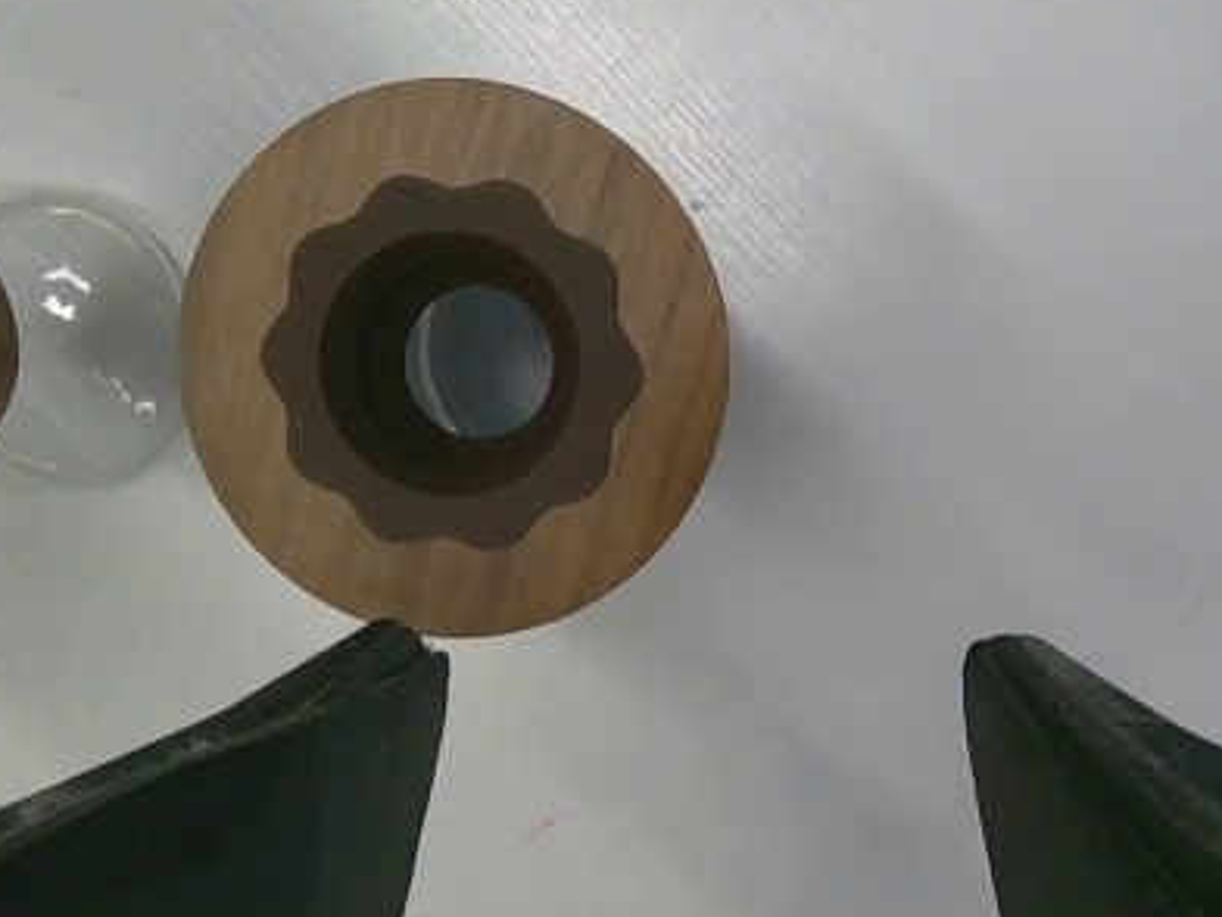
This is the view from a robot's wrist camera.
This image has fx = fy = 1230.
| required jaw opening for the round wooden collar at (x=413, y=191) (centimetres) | 10 |
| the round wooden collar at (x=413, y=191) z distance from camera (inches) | 8 |
